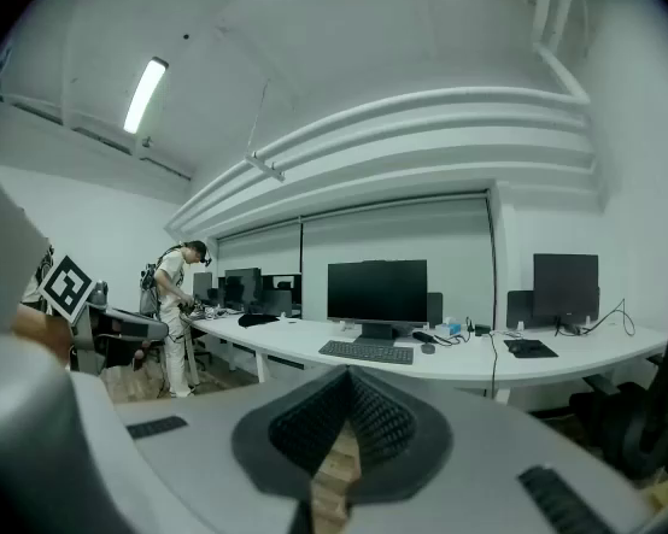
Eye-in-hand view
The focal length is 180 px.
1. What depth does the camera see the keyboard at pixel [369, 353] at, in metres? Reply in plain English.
From where the picture was taken, the keyboard at pixel [369, 353] is about 0.743 metres away.
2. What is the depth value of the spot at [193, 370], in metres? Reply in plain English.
The depth of the spot at [193, 370] is 1.571 metres.
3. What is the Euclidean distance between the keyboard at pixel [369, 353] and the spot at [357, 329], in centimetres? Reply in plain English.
The distance separating the keyboard at pixel [369, 353] and the spot at [357, 329] is roughly 46.0 centimetres.
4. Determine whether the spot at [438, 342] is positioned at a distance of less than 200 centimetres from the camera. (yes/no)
Yes.
